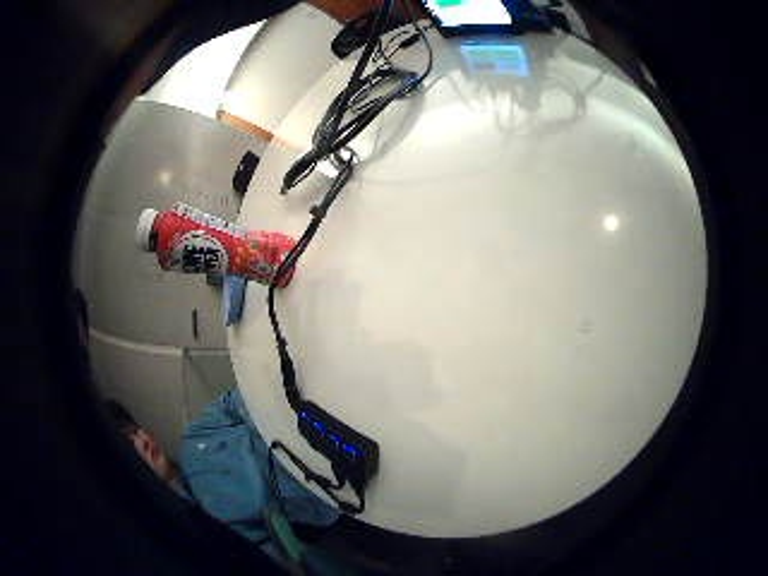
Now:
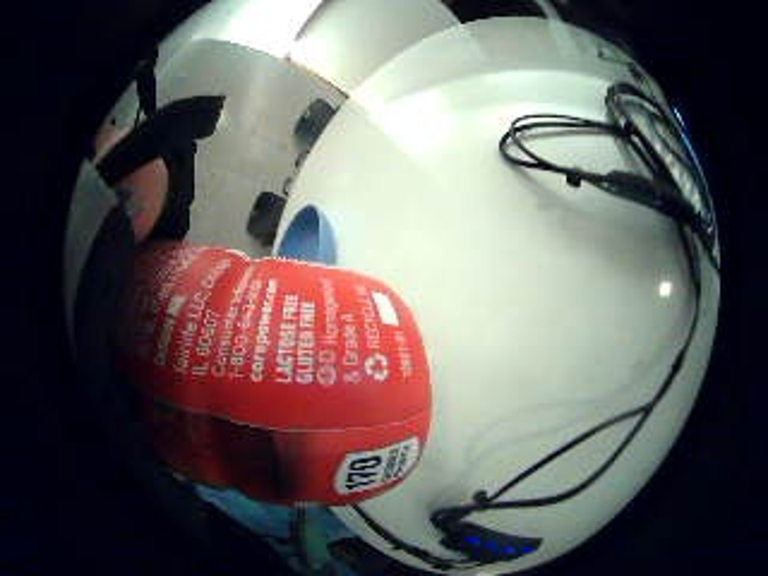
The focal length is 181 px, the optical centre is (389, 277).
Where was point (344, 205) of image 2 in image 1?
hidden
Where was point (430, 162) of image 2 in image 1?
[271, 207]
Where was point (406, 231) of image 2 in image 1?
hidden
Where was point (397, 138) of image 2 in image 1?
[267, 197]
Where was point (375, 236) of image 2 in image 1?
hidden
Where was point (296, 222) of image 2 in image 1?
hidden
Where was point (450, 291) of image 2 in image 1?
hidden
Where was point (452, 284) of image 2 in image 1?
hidden
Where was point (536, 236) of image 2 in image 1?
[282, 224]
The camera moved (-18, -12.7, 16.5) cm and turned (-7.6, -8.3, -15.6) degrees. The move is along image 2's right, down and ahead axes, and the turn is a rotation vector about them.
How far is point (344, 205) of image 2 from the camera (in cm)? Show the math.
Match in image 1: hidden, so can't triangulate
Estimated depth ~ 23.0 cm
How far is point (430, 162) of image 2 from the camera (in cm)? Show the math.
Match in image 1: (271, 207)
Lens distortion: too large to triangulate
Estimated depth ~ 14.9 cm
